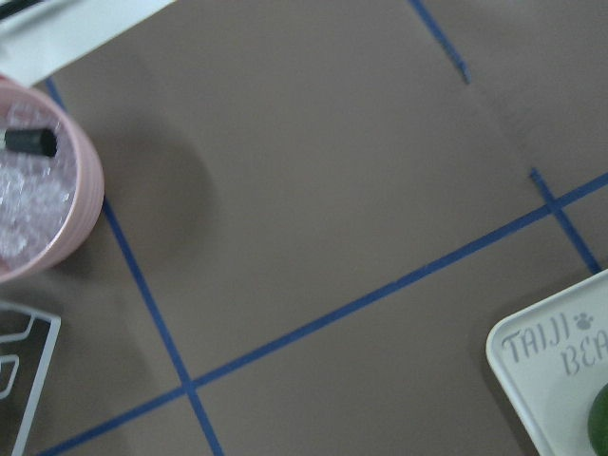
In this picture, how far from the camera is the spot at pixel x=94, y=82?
502 millimetres.
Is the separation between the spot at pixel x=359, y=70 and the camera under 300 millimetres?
No.
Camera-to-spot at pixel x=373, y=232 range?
439 millimetres.
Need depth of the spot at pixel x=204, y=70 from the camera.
484 millimetres.
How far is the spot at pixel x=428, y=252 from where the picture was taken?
429 millimetres.
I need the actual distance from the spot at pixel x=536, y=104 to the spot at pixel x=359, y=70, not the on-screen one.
176 millimetres.
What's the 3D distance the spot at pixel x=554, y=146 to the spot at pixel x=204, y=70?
366 millimetres.
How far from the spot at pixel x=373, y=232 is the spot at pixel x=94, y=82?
357 millimetres.
